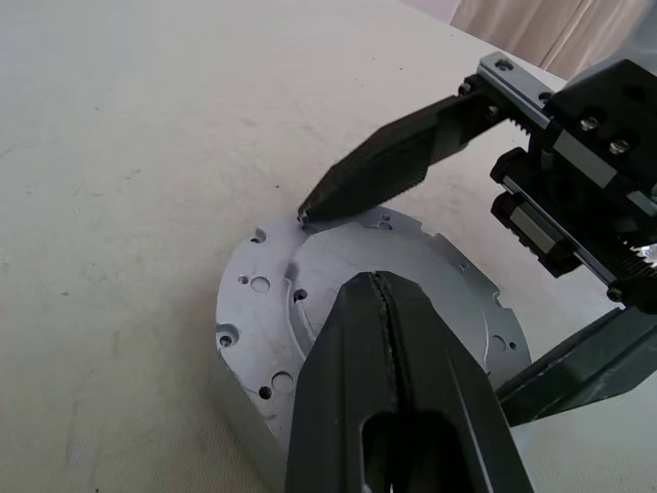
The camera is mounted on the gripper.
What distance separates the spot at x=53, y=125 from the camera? Roughly 17.2 cm.
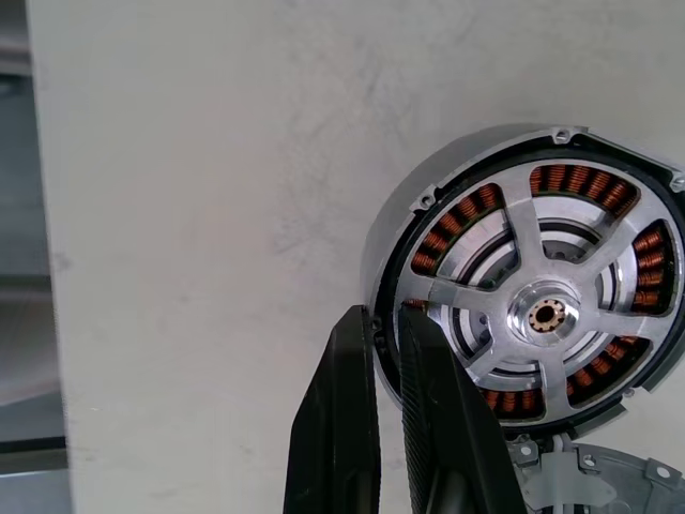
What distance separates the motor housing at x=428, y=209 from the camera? Roughly 9.5 cm.
